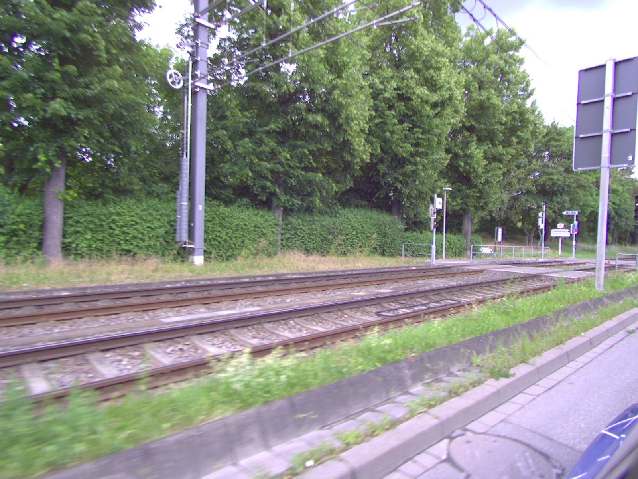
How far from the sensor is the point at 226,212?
14410mm

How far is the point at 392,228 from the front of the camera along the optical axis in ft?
67.4

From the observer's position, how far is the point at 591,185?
4836cm

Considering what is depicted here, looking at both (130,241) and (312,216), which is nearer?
(130,241)

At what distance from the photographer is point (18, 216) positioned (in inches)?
399

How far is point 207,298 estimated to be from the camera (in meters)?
8.10

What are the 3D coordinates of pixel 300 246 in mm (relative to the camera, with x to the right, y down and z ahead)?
(-786, 307, 16891)

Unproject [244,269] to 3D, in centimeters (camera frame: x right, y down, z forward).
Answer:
(-234, 92, 1236)

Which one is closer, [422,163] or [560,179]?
[422,163]

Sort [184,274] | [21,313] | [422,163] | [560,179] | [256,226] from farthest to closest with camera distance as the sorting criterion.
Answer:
[560,179] > [422,163] > [256,226] > [184,274] > [21,313]

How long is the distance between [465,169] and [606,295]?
18964 mm

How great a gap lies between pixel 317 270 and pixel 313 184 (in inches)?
177

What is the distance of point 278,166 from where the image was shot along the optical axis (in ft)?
49.9

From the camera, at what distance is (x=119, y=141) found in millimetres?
11309

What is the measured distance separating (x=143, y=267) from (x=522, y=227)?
56.1 m

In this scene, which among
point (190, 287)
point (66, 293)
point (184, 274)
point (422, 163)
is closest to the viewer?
point (66, 293)

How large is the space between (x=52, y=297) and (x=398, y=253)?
17.5 m

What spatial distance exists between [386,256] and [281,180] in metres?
6.72

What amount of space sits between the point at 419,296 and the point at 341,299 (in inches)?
85.1

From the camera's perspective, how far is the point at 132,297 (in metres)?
8.33

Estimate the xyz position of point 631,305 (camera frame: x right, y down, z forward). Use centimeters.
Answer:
(613, 124, 818)

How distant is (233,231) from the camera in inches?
572

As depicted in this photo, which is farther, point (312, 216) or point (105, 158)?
point (312, 216)
